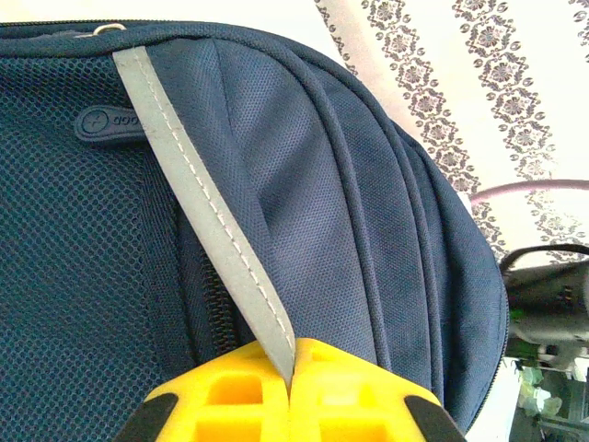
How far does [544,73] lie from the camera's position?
54.7 centimetres

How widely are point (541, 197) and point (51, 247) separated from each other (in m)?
0.762

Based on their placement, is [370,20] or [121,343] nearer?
[121,343]

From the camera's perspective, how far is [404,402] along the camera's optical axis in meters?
0.061

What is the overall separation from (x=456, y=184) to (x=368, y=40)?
32.9cm

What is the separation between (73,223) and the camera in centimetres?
9.7

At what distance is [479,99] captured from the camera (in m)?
0.619

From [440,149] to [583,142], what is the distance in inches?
8.70

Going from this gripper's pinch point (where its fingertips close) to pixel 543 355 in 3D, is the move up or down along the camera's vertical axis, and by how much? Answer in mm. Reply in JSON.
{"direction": "down", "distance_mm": 73}

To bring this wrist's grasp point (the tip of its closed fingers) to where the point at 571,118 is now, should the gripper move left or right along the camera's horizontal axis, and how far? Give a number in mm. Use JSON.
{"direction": "right", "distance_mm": 440}

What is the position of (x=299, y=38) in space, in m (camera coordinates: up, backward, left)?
(0.300, -0.581, -0.018)

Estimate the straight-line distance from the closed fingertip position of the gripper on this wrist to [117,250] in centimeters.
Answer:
5.4

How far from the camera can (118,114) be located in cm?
9.7

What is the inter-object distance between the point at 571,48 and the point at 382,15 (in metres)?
0.292

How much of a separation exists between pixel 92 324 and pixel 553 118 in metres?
0.700

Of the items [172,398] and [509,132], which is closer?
[172,398]

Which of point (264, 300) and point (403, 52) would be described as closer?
point (264, 300)

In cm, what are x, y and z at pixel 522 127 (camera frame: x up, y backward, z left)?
(16.3, -60.5, -39.5)

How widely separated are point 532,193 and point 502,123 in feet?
0.476

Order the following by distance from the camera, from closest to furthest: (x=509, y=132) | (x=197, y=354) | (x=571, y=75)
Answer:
(x=197, y=354)
(x=571, y=75)
(x=509, y=132)

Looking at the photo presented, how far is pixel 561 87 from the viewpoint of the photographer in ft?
1.782

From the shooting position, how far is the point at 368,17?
25.57 inches

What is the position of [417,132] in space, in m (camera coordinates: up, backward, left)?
(0.182, -0.715, -0.256)

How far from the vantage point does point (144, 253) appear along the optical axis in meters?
0.096

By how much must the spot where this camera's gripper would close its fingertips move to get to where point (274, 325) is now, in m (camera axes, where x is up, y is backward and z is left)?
(0.014, 0.022, 0.004)

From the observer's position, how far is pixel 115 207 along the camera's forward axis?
0.097 meters

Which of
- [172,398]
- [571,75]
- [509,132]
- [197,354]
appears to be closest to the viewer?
[172,398]
